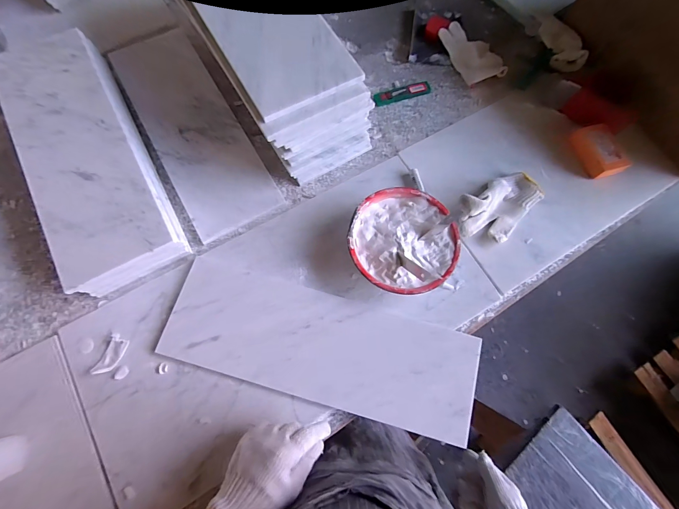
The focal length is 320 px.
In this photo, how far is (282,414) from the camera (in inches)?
17.61

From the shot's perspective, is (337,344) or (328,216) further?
(328,216)

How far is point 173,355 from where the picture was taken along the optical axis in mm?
462

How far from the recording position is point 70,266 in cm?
43.6

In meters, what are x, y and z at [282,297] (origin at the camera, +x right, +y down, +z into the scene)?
(-0.087, 0.066, 0.495)

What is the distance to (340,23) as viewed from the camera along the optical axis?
2.306 ft

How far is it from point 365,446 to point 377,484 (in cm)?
15.0

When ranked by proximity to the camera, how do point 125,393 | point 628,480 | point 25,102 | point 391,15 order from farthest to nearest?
point 391,15 → point 628,480 → point 25,102 → point 125,393

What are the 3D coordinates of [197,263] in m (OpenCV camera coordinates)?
(-0.223, 0.014, 0.510)

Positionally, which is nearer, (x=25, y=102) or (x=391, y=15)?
(x=25, y=102)

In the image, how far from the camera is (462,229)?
0.531 m

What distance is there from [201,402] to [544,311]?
1.263m

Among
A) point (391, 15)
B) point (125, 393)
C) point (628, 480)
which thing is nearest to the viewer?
point (125, 393)

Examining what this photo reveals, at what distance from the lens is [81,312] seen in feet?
1.637

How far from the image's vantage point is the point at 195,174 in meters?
0.563

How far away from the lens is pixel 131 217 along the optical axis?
1.529ft

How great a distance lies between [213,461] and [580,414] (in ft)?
4.283

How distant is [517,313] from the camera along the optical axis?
48.78 inches

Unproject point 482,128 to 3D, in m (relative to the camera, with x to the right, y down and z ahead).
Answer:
(0.277, -0.244, 0.627)

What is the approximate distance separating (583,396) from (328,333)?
1.206 m

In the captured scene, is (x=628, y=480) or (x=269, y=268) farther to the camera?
(x=628, y=480)

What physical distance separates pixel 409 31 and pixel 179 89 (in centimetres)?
49.7

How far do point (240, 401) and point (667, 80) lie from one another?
0.875 metres
